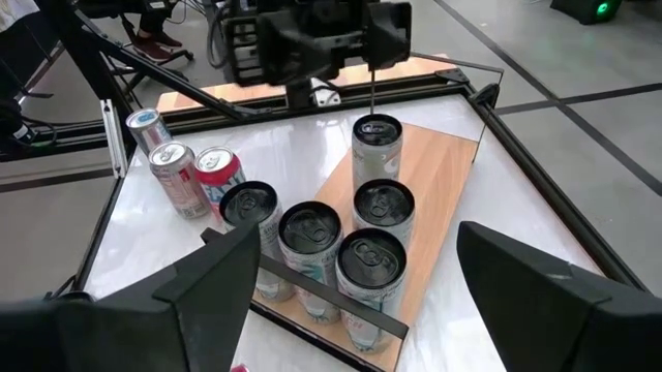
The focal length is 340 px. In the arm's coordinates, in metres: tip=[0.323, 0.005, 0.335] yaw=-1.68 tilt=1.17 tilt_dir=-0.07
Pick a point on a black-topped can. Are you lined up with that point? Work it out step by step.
Black-topped can: at (383, 210)
Spot straight below the gripper: below the picture
Error right in the picture ≈ 0.024 m
Error up in the picture ≈ 0.132 m
Picture right, in the arm's axes = (cos(yaw), sin(yaw)) = (cos(-1.68), sin(-1.68)) = (-0.109, -0.994)
Picture up, in the arm's axes = (-sin(yaw), cos(yaw)) = (0.994, -0.109)
Move = error right × picture right + error up × picture up = 0.024 × (-0.109, -0.994) + 0.132 × (0.994, -0.109) = (0.129, -0.038) m
New position = tip + move = (0.323, 0.005) + (0.129, -0.038) = (0.452, -0.033) m
Length of the move = √(0.129² + (-0.038)²) = 0.134 m
Lined up (within 0.02 m)? 0.134 ≥ 0.02, so no
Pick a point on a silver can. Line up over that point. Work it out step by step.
Silver can: at (378, 128)
Spot straight below the gripper: below the picture
Error right in the picture ≈ 0.031 m
Error up in the picture ≈ 0.242 m
Picture right, in the arm's axes = (cos(yaw), sin(yaw)) = (cos(-1.68), sin(-1.68)) = (-0.109, -0.994)
Picture up, in the arm's axes = (-sin(yaw), cos(yaw)) = (0.994, -0.109)
Move = error right × picture right + error up × picture up = 0.031 × (-0.109, -0.994) + 0.242 × (0.994, -0.109) = (0.237, -0.057) m
New position = tip + move = (0.323, 0.005) + (0.237, -0.057) = (0.560, -0.052) m
Length of the move = √(0.237² + (-0.057)²) = 0.244 m
Lined up to begin with (within 0.02 m)? 0.244 ≥ 0.02, so no
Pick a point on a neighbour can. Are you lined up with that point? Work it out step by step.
Neighbour can: at (308, 226)
Spot straight below the gripper: below the picture
Error right in the picture ≈ -0.042 m
Error up in the picture ≈ 0.117 m
Picture right, in the arm's axes = (cos(yaw), sin(yaw)) = (cos(-1.68), sin(-1.68)) = (-0.109, -0.994)
Picture up, in the arm's axes = (-sin(yaw), cos(yaw)) = (0.994, -0.109)
Move = error right × picture right + error up × picture up = -0.042 × (-0.109, -0.994) + 0.117 × (0.994, -0.109) = (0.121, 0.029) m
New position = tip + move = (0.323, 0.005) + (0.121, 0.029) = (0.444, 0.034) m
Length of the move = √(0.121² + 0.029²) = 0.124 m
Lined up (within 0.02 m)? 0.124 ≥ 0.02, so no
